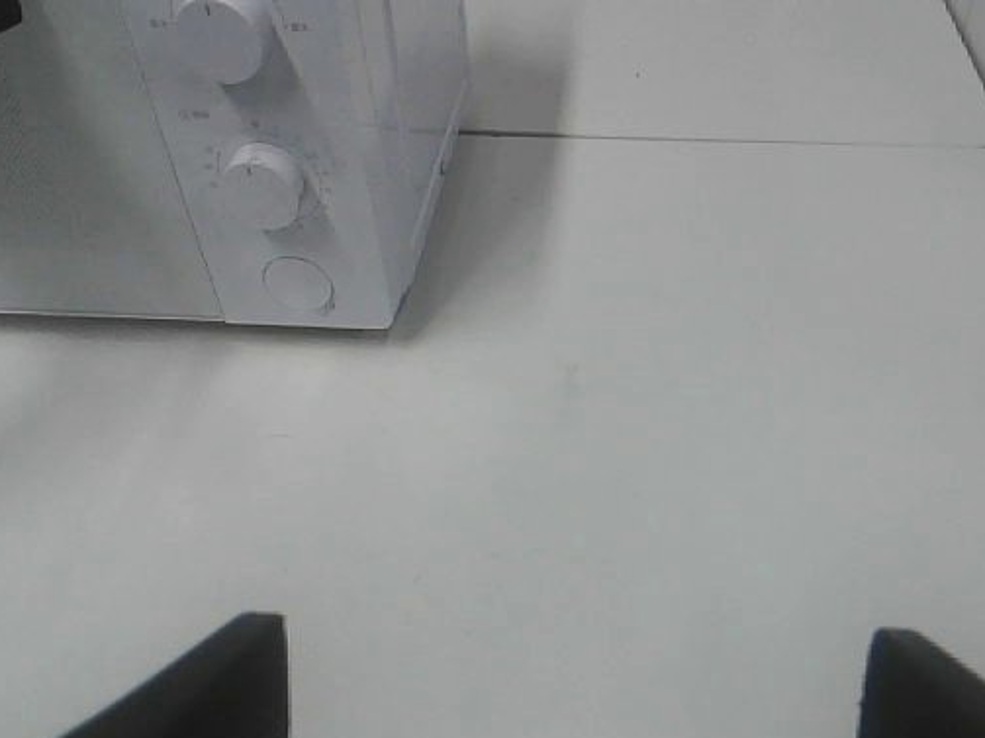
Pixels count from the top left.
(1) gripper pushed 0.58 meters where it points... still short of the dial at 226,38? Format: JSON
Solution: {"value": false}
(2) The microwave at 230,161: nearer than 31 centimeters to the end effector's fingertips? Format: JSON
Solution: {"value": false}
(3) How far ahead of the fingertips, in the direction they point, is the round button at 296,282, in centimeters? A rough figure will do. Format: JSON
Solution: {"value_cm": 41}
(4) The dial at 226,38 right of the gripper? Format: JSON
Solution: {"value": false}
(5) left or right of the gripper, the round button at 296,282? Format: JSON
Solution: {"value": "left"}
